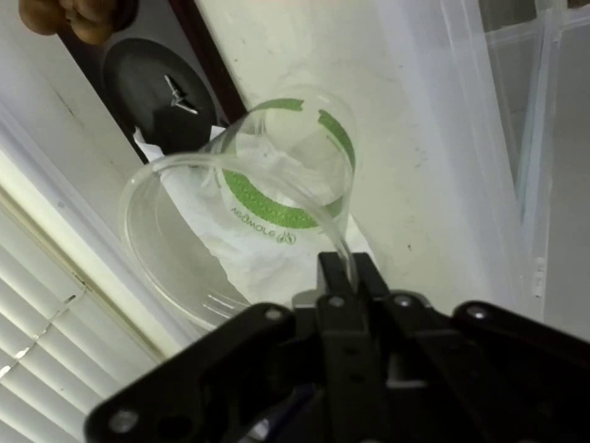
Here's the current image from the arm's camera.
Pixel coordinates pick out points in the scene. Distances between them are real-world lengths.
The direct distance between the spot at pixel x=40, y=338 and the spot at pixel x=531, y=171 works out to 69.6cm.
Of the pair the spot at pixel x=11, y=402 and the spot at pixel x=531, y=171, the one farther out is the spot at pixel x=531, y=171.
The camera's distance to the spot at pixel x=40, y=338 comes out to 36.4cm.
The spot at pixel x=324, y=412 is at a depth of 8.8cm.
